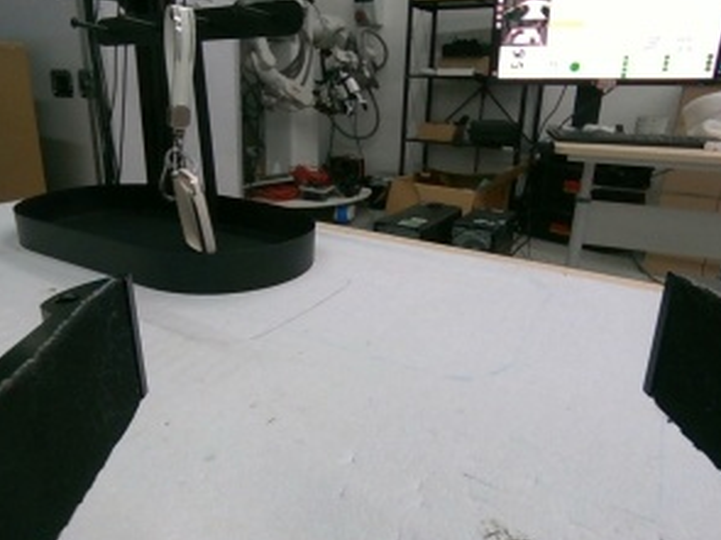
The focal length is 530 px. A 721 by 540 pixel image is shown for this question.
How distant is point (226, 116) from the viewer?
2.613 m

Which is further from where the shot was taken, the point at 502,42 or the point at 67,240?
the point at 502,42

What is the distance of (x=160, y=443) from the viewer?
211 millimetres

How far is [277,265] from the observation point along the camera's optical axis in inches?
14.84

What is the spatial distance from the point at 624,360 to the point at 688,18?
1.544 metres

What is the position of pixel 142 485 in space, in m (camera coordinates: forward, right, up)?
(0.189, -0.079, -0.078)

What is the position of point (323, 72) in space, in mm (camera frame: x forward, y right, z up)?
(3252, -226, 1213)

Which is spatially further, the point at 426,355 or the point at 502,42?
the point at 502,42

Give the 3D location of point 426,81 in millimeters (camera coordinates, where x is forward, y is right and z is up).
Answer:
(3412, 418, 1200)

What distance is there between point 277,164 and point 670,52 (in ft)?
7.766

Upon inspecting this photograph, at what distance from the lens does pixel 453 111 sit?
3.392 m

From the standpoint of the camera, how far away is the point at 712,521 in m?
0.185

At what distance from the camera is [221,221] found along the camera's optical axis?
51.6cm

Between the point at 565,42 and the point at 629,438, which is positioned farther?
the point at 565,42

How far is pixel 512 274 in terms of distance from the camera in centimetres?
41.7

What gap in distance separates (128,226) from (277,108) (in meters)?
2.851

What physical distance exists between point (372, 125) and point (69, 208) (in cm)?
322.1

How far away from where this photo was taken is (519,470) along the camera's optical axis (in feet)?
0.676

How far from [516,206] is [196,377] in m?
2.778

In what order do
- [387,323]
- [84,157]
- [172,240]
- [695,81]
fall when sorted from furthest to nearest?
[84,157] → [695,81] → [172,240] → [387,323]

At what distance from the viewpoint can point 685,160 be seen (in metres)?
1.250

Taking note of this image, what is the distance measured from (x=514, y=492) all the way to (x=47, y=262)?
0.385 m

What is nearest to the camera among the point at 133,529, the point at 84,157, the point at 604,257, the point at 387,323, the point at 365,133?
the point at 133,529
